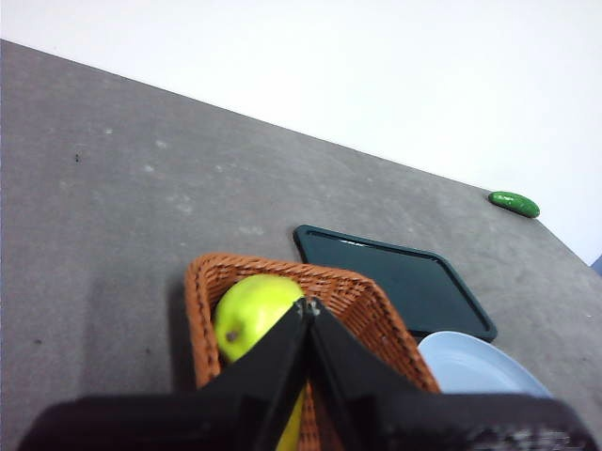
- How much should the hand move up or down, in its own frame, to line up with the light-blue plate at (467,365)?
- down: 9.9 in
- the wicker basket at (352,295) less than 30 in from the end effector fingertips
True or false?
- true
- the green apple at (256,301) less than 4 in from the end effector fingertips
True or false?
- false
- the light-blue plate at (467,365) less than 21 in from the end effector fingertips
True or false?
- true
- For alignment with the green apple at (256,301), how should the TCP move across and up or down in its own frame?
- left: 1.4 in; down: 3.3 in
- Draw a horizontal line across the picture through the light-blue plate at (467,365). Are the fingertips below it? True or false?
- false
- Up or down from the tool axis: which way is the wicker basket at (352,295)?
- down
